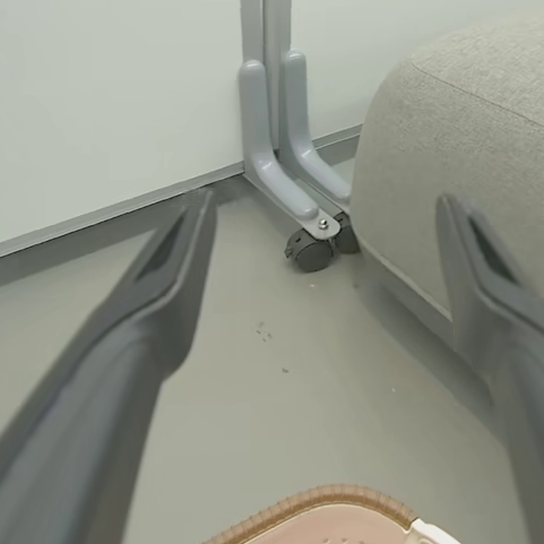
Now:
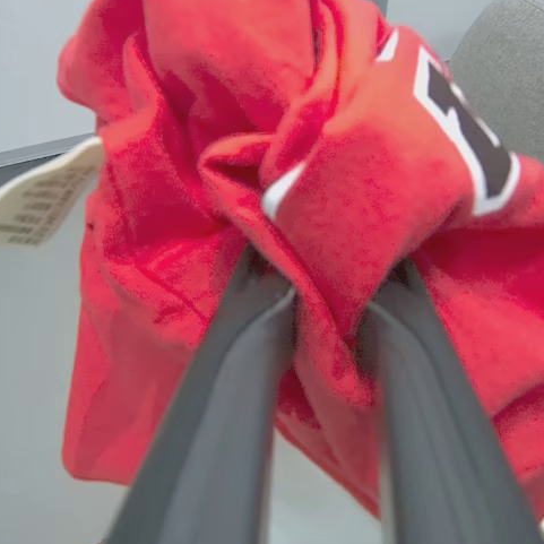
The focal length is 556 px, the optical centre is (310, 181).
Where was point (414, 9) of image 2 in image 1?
[333, 77]
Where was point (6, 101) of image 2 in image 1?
out of view
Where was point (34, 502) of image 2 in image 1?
out of view
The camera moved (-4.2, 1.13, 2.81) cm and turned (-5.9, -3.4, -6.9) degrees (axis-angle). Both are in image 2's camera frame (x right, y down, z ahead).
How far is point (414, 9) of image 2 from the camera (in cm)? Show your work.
Match in image 1: (333, 77)
Lens distortion: small
Corrected for the turn = (333, 77) rotated by (5.9, 3.4, 6.9) degrees = (383, 21)
Parallax in x = 383 - 414 = -31 px
Pixels from centre = 383 - 310 = 73 px
Depth = (focal length * move right - pixels from centre * move ahead) / parallax = (556 * (-4.2) - 73 * 2.81) / (-31) = (-2335.2 - 205.13) / (-31) = -2540.33 / (-31) = 81.9 cm
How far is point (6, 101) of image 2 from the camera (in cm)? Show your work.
Match in image 1: out of view, so can't triangulate
Depth: about 60.0 cm
